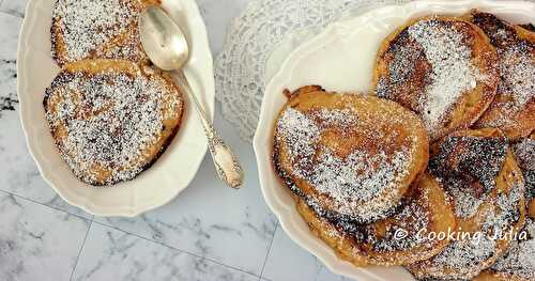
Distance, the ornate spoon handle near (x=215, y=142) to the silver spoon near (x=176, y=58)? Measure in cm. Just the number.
6.6
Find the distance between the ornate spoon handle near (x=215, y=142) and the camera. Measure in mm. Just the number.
604
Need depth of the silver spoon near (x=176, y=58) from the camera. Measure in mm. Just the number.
612
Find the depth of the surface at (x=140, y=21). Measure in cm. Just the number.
61.6
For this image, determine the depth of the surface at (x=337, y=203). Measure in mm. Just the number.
572
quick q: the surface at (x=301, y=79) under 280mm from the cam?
no
